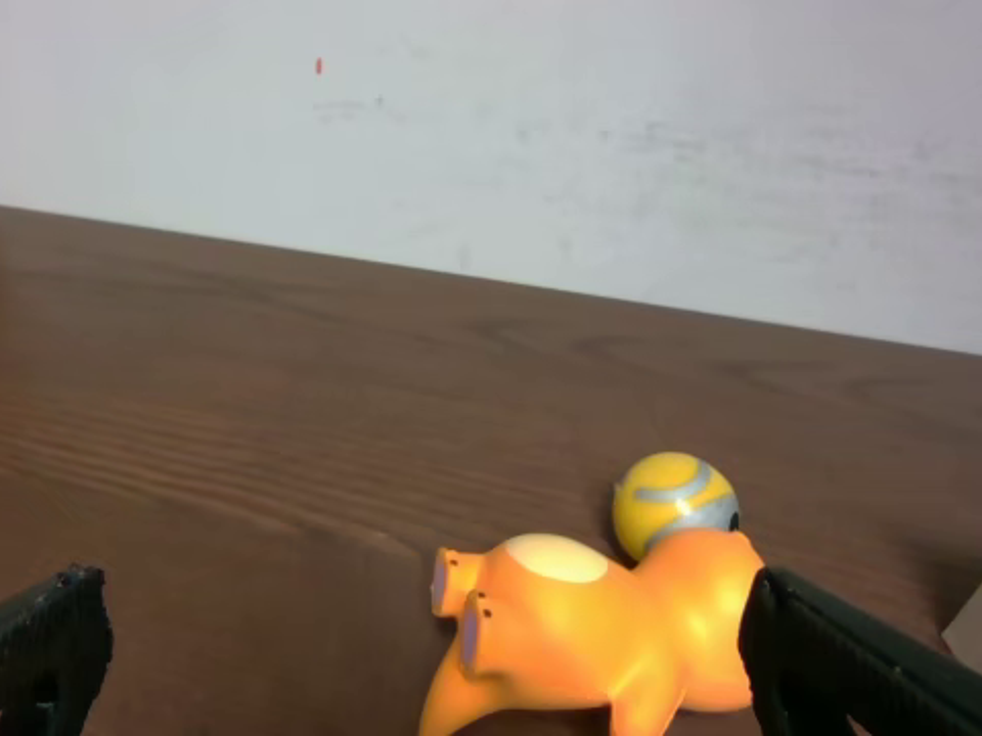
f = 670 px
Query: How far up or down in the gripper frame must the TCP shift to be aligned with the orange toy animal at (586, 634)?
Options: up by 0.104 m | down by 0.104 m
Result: down by 0.104 m
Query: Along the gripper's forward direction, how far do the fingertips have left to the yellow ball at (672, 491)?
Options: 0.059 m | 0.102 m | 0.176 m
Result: 0.176 m
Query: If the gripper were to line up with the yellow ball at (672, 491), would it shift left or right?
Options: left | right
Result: right
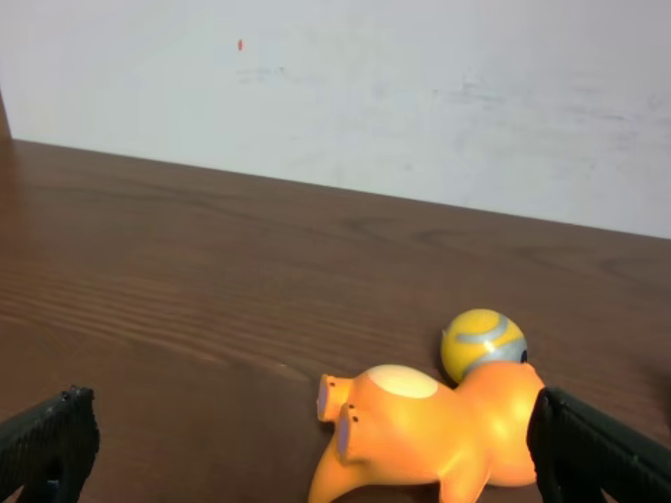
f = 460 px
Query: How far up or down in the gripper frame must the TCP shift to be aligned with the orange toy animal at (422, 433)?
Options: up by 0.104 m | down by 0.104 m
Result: down by 0.104 m
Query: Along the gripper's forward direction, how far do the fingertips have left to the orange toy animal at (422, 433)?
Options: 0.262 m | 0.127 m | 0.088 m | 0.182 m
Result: 0.088 m
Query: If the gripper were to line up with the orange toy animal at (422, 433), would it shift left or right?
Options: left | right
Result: right
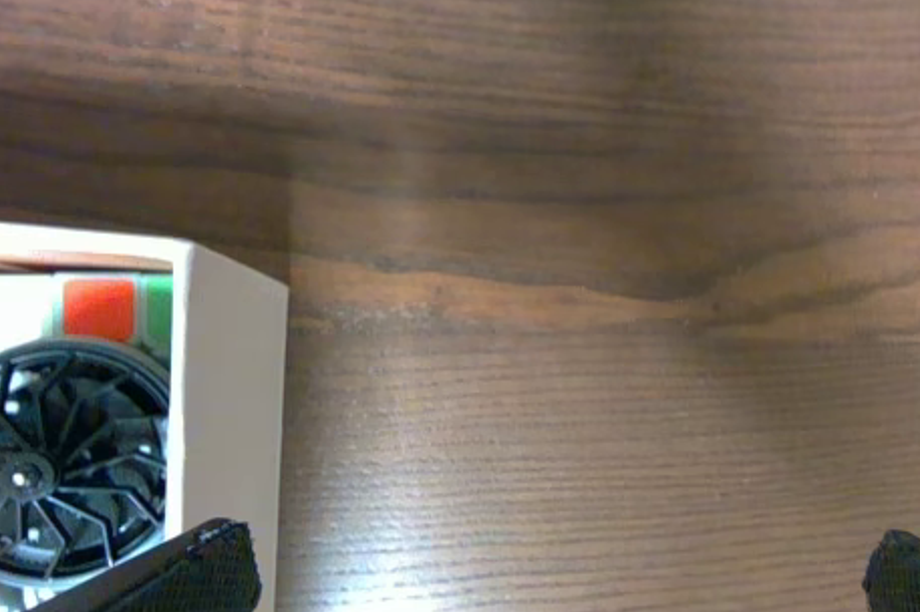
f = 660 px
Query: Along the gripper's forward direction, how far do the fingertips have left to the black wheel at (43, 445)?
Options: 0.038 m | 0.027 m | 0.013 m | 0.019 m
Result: 0.038 m
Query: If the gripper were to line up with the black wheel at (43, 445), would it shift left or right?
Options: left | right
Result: left
